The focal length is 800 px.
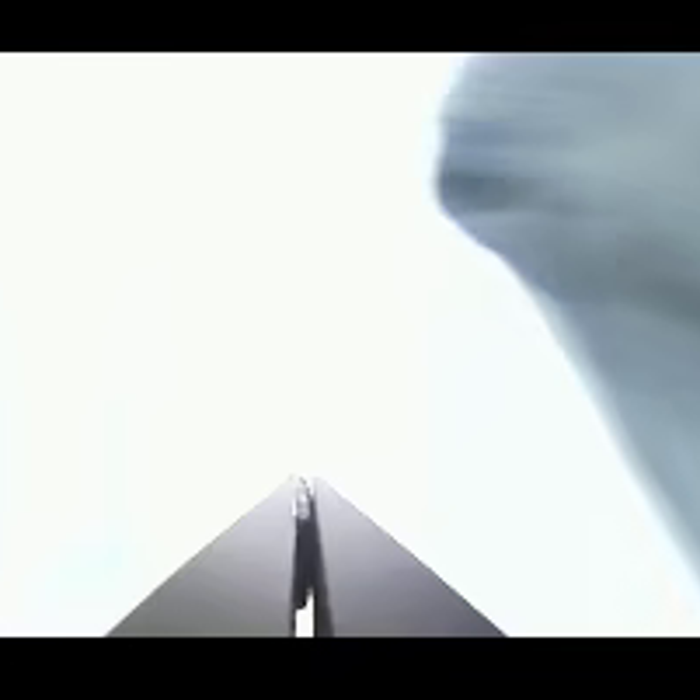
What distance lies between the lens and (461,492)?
326 mm

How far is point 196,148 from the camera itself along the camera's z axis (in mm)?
319

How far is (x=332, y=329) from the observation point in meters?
0.322

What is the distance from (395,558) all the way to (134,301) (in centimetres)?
23.8

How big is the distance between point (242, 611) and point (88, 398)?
25.8cm

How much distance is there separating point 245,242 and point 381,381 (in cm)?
7.8

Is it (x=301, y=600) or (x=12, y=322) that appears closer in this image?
(x=301, y=600)

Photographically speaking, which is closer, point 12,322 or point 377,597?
point 377,597

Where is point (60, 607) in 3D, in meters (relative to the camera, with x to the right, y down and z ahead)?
(-0.135, 0.121, 0.359)

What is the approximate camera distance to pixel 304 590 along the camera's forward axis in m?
0.149

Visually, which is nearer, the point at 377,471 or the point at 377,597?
the point at 377,597

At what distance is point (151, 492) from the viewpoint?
1.130 feet

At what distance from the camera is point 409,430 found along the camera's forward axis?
325 millimetres

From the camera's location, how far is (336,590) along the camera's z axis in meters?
0.114

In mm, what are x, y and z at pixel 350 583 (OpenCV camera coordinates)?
(0, 33, 113)

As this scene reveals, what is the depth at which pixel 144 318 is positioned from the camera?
333 mm

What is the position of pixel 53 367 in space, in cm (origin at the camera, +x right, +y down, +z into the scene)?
(-12.9, 0.7, 34.0)

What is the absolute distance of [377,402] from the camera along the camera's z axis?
1.065 ft

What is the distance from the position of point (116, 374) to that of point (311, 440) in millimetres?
89

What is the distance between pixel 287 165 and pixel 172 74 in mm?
58
